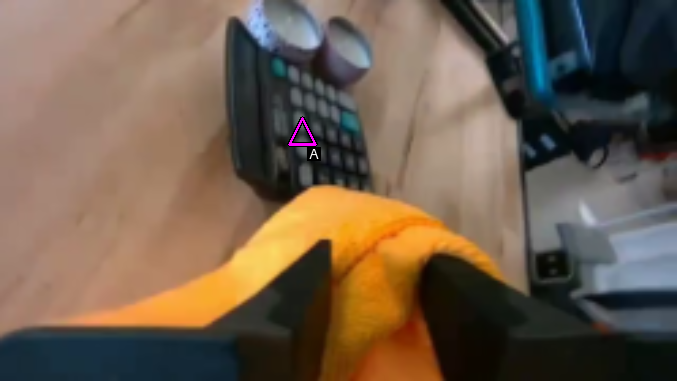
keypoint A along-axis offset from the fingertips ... 17 centimetres.
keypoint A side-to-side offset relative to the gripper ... 4 centimetres left.
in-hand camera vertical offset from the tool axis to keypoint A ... 1 centimetre up.
